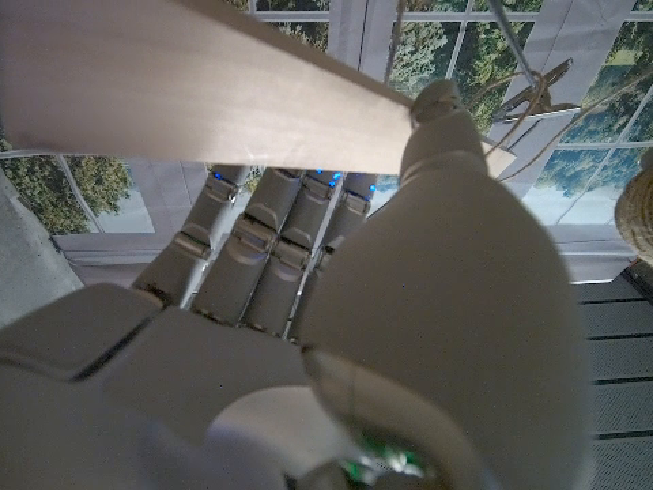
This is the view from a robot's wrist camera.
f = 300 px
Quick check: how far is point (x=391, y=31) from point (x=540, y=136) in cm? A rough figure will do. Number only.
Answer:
38
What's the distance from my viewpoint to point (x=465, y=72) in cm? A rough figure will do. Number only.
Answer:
57
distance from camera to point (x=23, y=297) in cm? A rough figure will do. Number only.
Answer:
65
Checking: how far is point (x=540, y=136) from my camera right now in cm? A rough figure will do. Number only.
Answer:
67
